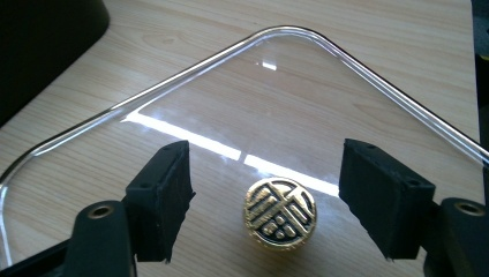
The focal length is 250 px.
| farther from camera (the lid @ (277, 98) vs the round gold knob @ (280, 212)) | the lid |
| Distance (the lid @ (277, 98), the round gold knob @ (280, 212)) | 9.0 cm |
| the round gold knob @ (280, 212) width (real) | 3.4 cm |
